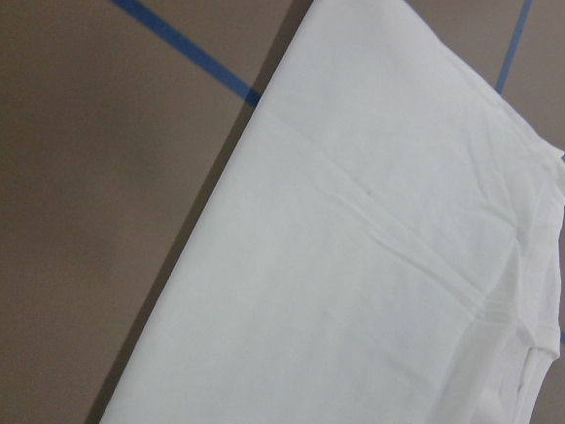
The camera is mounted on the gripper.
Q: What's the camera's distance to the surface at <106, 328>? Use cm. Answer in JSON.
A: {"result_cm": 22.2}
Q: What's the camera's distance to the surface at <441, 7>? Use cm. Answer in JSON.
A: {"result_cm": 36.8}
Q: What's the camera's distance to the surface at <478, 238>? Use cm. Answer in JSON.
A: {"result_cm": 37.0}
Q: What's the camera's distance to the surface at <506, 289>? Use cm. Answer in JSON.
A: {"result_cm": 38.2}
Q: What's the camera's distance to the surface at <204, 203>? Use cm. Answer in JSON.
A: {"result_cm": 25.2}
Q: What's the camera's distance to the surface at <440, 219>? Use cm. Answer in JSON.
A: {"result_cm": 34.8}
